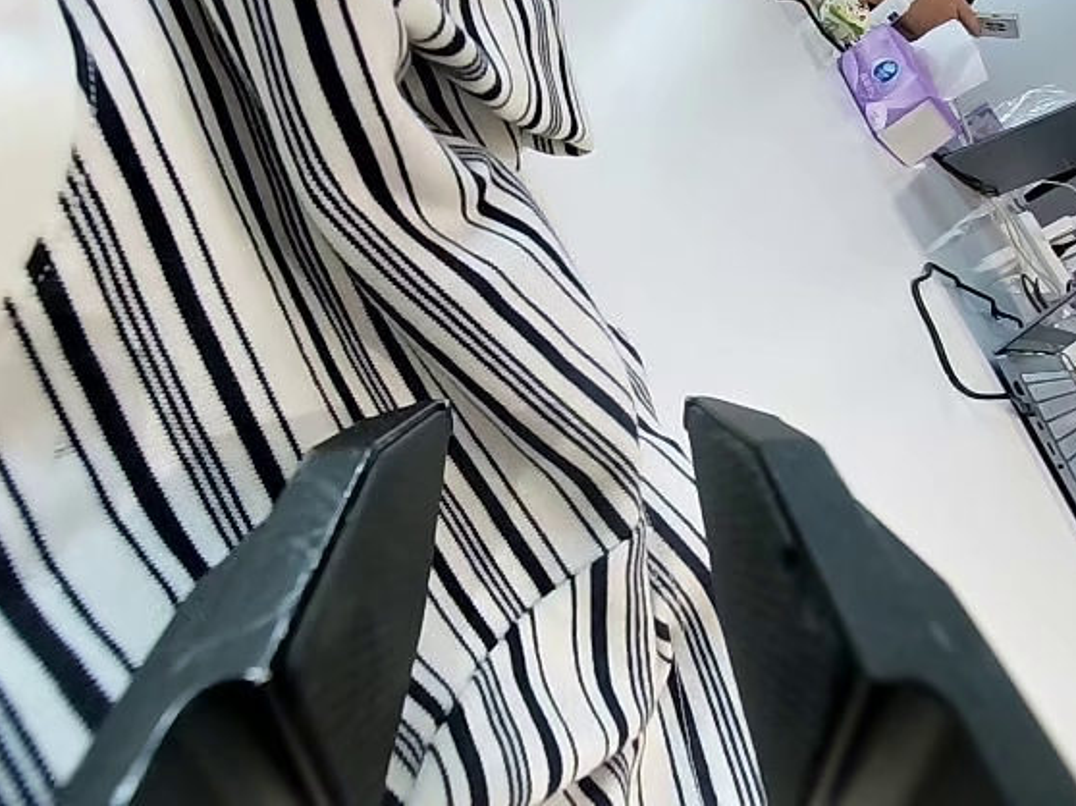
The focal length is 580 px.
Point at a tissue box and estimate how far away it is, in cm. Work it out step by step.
Position in the image: (911, 120)
Edge pixels: (861, 41), (932, 151)
Size in the image = sqrt((932 - 861)^2 + (151 - 41)^2) = 131 px
Actual size ≈ 15.1 cm
Distance = focal length * actual size / size in the image = 580 * 15.1 / 131 = 66.9 cm
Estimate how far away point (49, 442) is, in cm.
8.2
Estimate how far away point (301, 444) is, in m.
0.107
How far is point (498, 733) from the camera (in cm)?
10.8
